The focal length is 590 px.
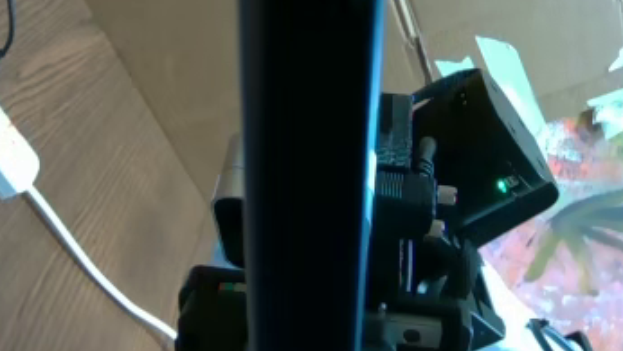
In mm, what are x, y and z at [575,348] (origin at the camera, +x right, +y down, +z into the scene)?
(192, 126, 426)

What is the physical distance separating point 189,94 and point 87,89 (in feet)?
0.593

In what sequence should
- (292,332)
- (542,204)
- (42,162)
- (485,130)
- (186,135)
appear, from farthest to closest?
(186,135)
(42,162)
(542,204)
(485,130)
(292,332)

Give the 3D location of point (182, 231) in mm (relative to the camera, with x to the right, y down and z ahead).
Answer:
(-203, 88, 917)

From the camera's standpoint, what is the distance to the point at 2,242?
556 mm

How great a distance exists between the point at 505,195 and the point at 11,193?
0.492 meters

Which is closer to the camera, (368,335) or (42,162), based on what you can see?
(368,335)

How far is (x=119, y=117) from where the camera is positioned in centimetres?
84.8

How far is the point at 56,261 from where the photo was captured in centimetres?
61.8

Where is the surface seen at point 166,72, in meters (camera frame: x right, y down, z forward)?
(-0.228, -0.161, 0.920)

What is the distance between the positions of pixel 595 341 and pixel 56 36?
3.784 feet

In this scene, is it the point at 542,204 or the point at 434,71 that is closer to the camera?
the point at 542,204

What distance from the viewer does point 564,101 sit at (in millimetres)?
950

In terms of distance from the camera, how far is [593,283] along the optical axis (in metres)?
1.144

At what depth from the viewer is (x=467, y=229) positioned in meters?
0.271

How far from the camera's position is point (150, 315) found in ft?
2.383

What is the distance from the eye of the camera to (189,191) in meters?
0.987

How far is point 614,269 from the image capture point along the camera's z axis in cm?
112.5

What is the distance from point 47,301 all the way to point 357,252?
1.984ft

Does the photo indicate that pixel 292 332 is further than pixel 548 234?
No

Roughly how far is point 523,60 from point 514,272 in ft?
1.404

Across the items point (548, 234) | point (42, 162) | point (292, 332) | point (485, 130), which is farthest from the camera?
point (548, 234)

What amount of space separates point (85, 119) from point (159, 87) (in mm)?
189
